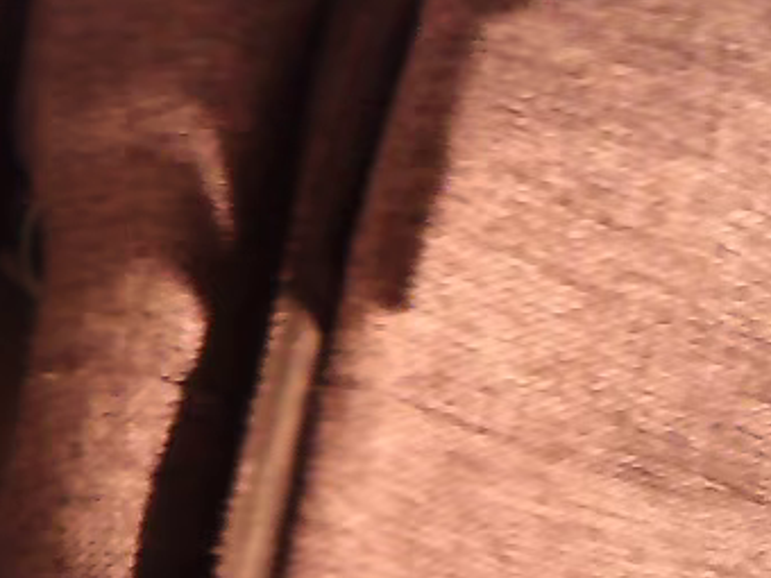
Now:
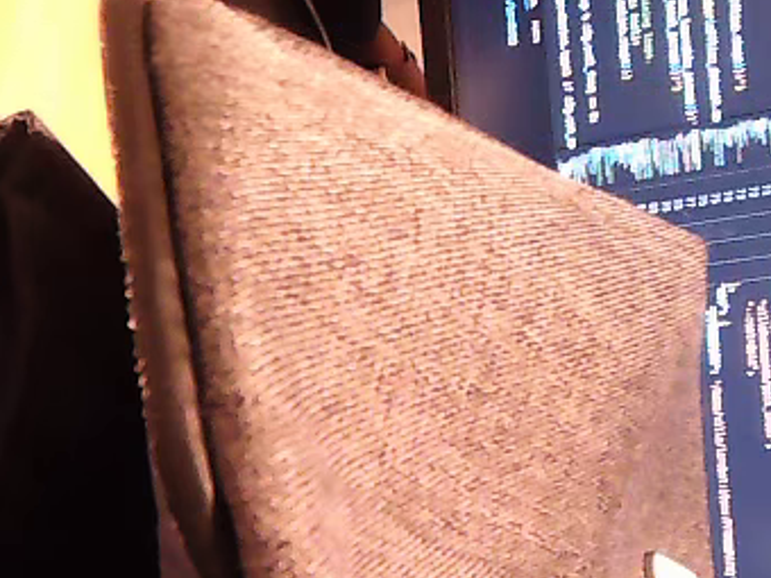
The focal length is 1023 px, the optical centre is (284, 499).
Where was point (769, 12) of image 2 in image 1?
out of view
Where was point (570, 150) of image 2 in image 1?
out of view
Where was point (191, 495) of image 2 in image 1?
moved
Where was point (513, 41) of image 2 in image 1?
out of view
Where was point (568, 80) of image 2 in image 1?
out of view
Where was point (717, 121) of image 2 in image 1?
out of view
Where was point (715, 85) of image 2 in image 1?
out of view
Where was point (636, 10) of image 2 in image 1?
out of view
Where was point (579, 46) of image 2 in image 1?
out of view
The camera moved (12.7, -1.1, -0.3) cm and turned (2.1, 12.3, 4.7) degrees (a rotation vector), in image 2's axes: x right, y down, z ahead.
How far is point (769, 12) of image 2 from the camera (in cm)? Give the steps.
Match in image 1: out of view, so can't triangulate
Depth by eye ≈ 49.7 cm
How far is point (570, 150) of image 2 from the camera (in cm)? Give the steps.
Match in image 1: out of view, so can't triangulate
Depth by eye ≈ 54.6 cm
